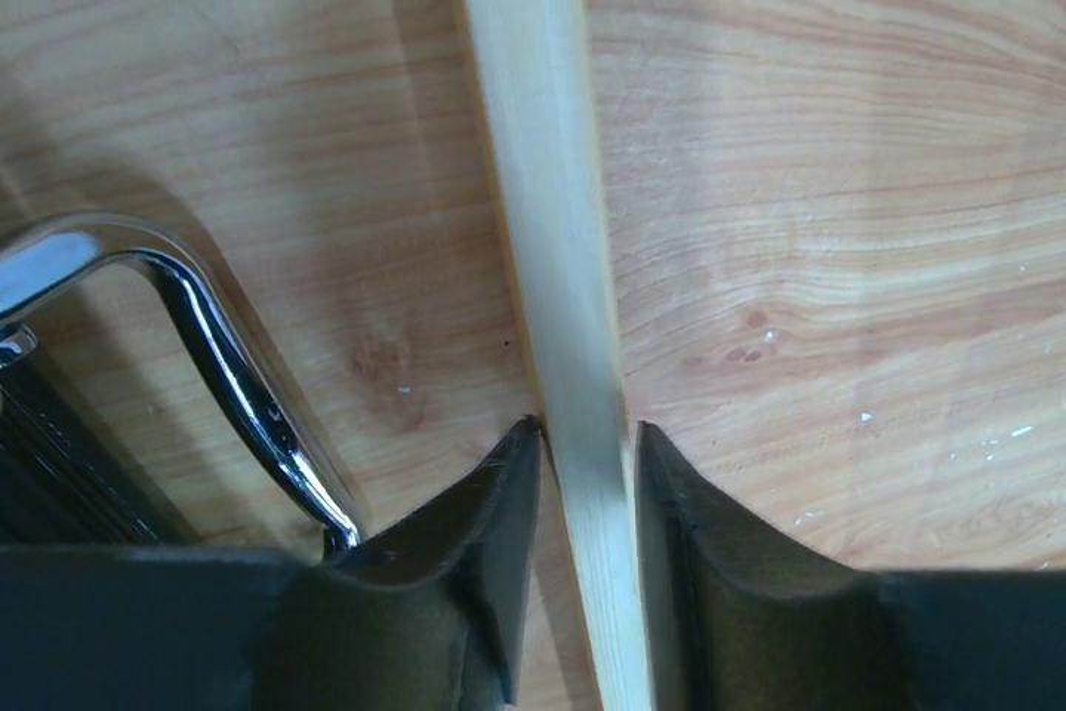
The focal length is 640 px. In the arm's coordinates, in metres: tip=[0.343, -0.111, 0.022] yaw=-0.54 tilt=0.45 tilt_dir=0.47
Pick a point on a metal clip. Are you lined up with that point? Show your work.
Metal clip: at (37, 262)
Going straight down, the gripper lands at: (585, 436)
Gap right in the image ~ -0.087 m
Gap up in the image ~ 0.055 m
Image right, in the arm's axes = (cos(yaw), sin(yaw)) = (cos(-0.54), sin(-0.54)) = (0.858, -0.514)
Image up, in the arm's axes = (-sin(yaw), cos(yaw)) = (0.514, 0.858)
Move = gap right * image right + gap up * image up = -0.087 * (0.858, -0.514) + 0.055 * (0.514, 0.858) = (-0.046, 0.092) m
Target = tip + move = (0.343, -0.111) + (-0.046, 0.092) = (0.297, -0.019) m
Distance to move = sqrt((-0.046)**2 + 0.092**2) = 0.103 m
Lined up (within 0.02 m)? 0.103 >= 0.02, so no
